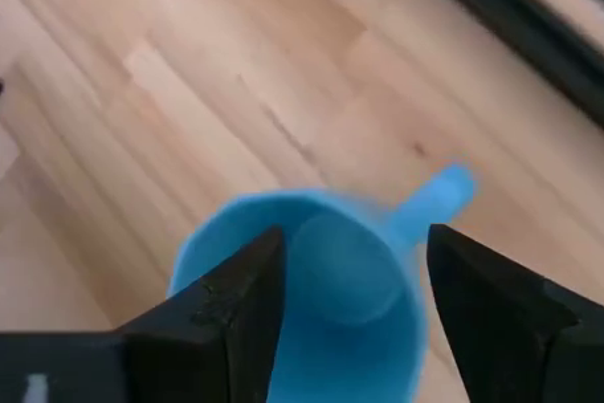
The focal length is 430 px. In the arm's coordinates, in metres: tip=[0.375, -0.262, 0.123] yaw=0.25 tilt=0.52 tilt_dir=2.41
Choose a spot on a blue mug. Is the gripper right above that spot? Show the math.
Blue mug: pixel (352, 344)
Where the gripper would land: (412, 217)
Offset right in the picture: about -0.029 m
Offset up in the picture: about -0.064 m
Picture right, in the arm's axes = (cos(yaw), sin(yaw)) = (cos(0.25), sin(0.25)) = (0.969, 0.247)
Picture up, in the arm's axes = (-sin(yaw), cos(yaw)) = (-0.247, 0.969)
Move = offset right * picture right + offset up * picture up = -0.029 * (0.969, 0.247) + (-0.064) * (-0.247, 0.969) = (-0.012, -0.069) m
Target = tip + move = (0.375, -0.262) + (-0.012, -0.069) = (0.363, -0.331) m
Distance to move = sqrt((-0.012)^2 + (-0.069)^2) = 0.070 m
Lined up (within 0.02 m)? 0.070 >= 0.02, so no
